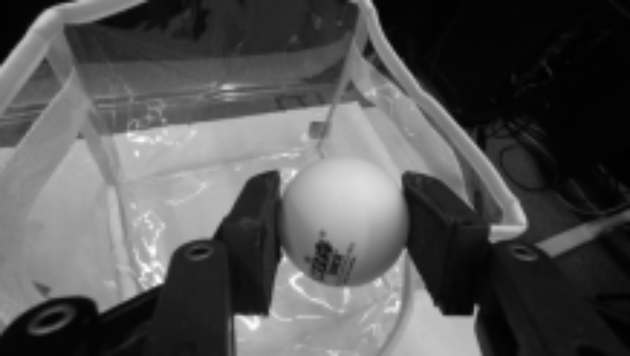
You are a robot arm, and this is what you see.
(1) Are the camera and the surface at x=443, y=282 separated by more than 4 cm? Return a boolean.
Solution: True
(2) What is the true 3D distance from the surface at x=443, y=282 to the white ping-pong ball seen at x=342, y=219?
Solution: 2.7 cm
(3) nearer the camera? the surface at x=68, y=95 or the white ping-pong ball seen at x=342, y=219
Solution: The white ping-pong ball seen at x=342, y=219
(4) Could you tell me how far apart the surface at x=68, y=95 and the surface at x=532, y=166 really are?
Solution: 175.9 cm
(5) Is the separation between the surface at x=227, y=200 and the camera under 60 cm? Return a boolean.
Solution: True
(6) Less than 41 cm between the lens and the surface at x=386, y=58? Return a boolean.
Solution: True
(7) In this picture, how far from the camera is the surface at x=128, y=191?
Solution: 33.0 cm
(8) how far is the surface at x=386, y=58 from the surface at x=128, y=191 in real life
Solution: 28.2 cm
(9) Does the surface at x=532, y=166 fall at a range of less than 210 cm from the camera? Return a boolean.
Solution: True
